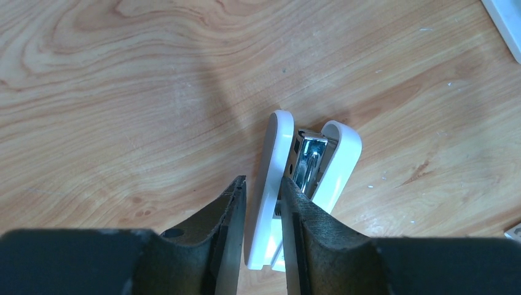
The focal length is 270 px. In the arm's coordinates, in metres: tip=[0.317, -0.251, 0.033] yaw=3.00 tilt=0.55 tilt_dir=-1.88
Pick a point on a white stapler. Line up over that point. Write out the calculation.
White stapler: pixel (313, 157)
Spot straight below the gripper: (262, 181)
Error right in the picture ≈ 0.028 m
Error up in the picture ≈ 0.013 m
Picture right, in the arm's axes = (cos(yaw), sin(yaw)) = (cos(3.00), sin(3.00)) = (-0.990, 0.141)
Picture up, in the arm's axes = (-sin(yaw), cos(yaw)) = (-0.141, -0.990)
Move = error right * picture right + error up * picture up = 0.028 * (-0.990, 0.141) + 0.013 * (-0.141, -0.990) = (-0.030, -0.009) m
Goal = tip + move = (0.317, -0.251) + (-0.030, -0.009) = (0.287, -0.260) m
Length of the move = sqrt((-0.030)^2 + (-0.009)^2) = 0.031 m
Lined up before moving (within 0.02 m)? 0.031 >= 0.02, so no
